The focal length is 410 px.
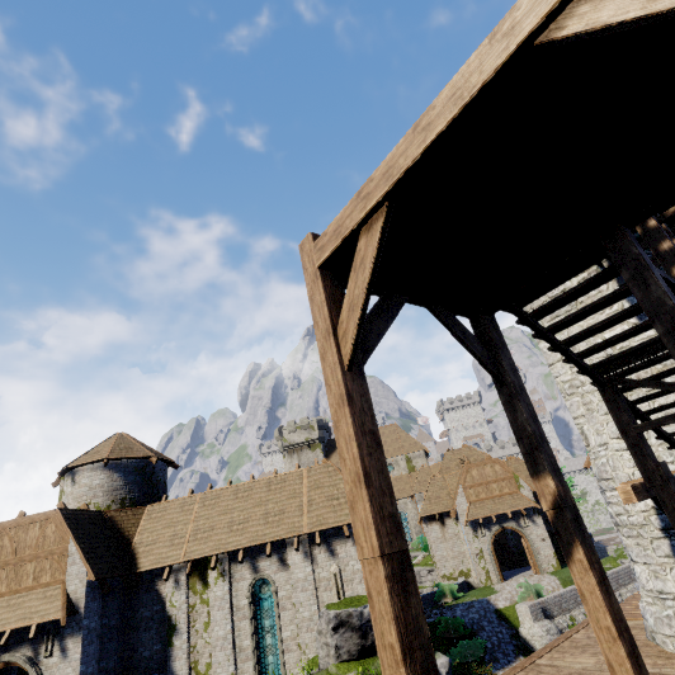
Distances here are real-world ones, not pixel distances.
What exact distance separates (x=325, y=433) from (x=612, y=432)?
2282 inches

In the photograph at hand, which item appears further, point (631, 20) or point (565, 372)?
point (565, 372)

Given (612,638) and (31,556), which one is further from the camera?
(31,556)

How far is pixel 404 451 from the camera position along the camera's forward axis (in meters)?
60.2

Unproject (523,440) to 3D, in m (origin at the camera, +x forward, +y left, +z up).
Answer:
(5.29, -2.44, -1.35)

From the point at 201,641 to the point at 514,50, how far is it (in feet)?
75.1

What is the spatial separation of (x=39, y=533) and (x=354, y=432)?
21.4 m

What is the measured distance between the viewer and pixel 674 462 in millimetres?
9364

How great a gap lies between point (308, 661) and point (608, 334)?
53.1 ft

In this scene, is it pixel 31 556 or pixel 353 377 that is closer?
pixel 353 377

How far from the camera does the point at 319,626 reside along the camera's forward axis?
14958 millimetres

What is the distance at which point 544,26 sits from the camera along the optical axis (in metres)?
2.54

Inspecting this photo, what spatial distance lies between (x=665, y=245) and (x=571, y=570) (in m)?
5.04

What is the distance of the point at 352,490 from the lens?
342cm

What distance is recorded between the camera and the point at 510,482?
34738 millimetres

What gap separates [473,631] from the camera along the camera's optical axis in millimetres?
24025

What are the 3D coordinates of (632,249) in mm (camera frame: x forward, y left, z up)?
(4539, -3345, 1001)

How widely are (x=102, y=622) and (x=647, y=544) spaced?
67.2 ft

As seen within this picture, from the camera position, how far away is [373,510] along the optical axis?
3255 mm

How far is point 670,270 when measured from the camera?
6165 mm

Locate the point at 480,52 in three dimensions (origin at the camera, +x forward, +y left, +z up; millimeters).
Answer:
(2867, -1019, 2029)

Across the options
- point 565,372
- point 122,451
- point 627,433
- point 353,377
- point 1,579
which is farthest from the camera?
point 122,451

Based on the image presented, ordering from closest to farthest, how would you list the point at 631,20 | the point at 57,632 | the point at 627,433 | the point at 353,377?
1. the point at 631,20
2. the point at 353,377
3. the point at 627,433
4. the point at 57,632
